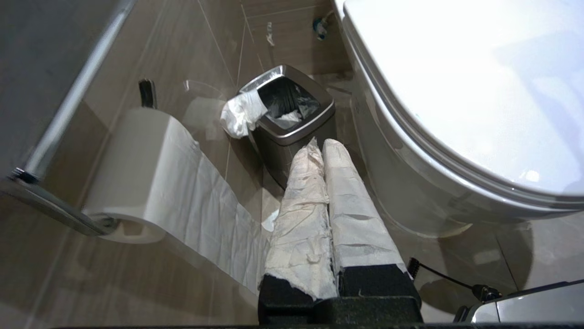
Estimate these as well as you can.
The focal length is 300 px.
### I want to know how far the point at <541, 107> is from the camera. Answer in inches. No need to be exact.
Approximately 15 inches

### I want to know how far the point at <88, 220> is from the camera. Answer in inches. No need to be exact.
Approximately 8 inches

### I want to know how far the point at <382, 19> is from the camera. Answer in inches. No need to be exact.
Approximately 21 inches

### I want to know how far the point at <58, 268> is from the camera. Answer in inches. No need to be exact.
Approximately 10 inches

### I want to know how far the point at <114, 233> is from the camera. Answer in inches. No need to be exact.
Approximately 10 inches

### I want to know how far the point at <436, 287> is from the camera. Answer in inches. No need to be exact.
Approximately 27 inches

